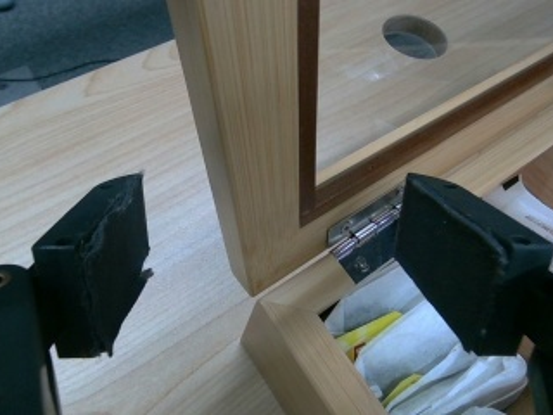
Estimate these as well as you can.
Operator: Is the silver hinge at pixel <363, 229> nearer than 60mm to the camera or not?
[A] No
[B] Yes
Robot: A
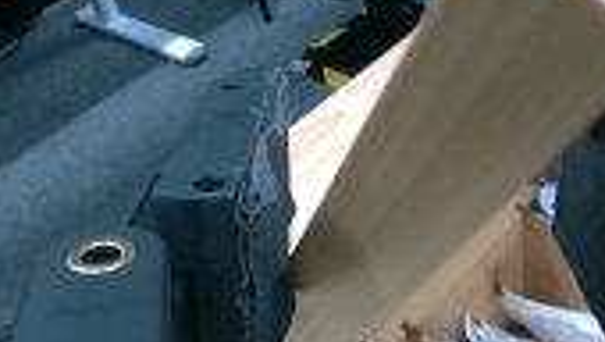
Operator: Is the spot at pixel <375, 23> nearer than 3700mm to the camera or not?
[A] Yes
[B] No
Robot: A
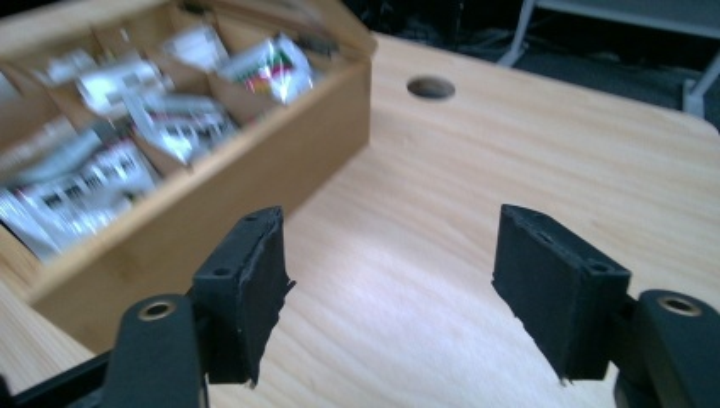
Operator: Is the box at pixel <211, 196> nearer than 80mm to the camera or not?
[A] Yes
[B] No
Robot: B
